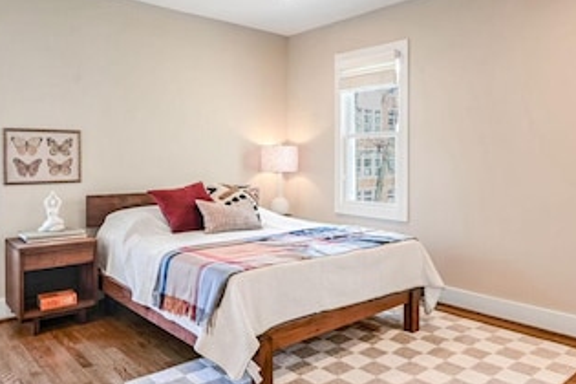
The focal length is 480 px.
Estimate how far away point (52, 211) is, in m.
3.684
